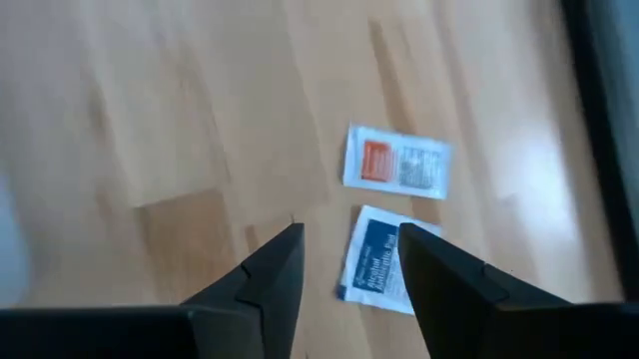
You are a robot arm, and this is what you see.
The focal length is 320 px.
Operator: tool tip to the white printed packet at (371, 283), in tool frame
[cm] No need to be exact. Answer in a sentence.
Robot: Move 1 centimeter right, 6 centimeters down and 5 centimeters forward.
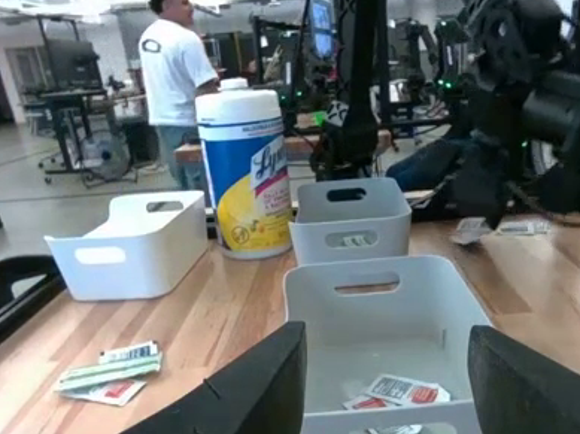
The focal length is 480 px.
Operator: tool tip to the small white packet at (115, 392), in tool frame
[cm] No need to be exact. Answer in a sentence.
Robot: Move 22 centimeters left, 19 centimeters down and 26 centimeters forward.
